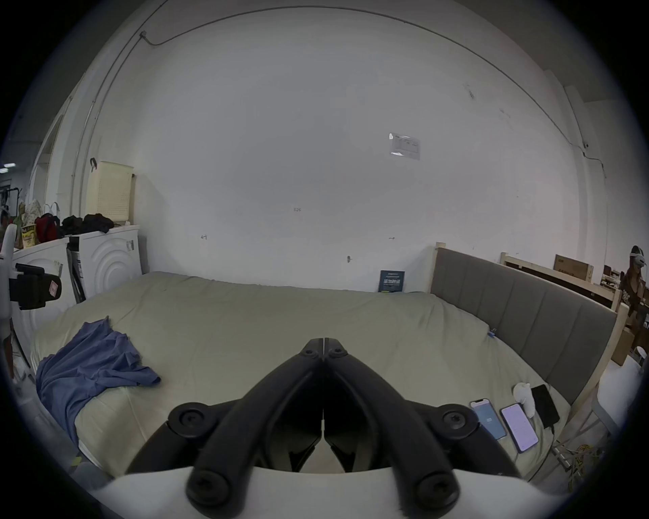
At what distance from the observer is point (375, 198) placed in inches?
45.24

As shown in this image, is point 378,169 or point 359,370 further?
point 378,169

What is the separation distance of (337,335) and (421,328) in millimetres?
354

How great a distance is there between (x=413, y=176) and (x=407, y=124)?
1.305ft

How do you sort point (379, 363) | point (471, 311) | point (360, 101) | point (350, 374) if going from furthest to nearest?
point (360, 101) > point (471, 311) > point (379, 363) > point (350, 374)

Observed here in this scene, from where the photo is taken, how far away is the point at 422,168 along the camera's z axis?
1.110m

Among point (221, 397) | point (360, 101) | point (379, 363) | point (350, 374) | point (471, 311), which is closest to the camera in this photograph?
point (350, 374)

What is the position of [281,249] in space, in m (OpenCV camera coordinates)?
(-0.273, -0.066, 1.186)

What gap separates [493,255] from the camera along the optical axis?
4.080ft

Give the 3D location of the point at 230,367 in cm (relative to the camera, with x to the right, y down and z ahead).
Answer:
(-26.3, 30.1, 44.1)

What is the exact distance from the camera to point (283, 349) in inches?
22.14

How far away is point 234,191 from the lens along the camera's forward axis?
1104 millimetres

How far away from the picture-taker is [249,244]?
1.172 metres

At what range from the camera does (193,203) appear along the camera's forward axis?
3.616ft

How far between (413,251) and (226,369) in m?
1.233

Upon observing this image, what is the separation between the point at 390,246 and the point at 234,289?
0.998m

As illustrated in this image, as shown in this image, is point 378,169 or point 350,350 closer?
point 350,350

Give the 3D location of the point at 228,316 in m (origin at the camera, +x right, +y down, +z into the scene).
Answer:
(-0.392, 0.233, 0.702)

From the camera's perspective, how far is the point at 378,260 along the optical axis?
4.022ft

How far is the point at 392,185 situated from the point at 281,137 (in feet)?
2.565

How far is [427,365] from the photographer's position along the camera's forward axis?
48.8 cm

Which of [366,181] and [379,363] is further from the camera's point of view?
[366,181]

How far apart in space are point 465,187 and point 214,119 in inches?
75.28
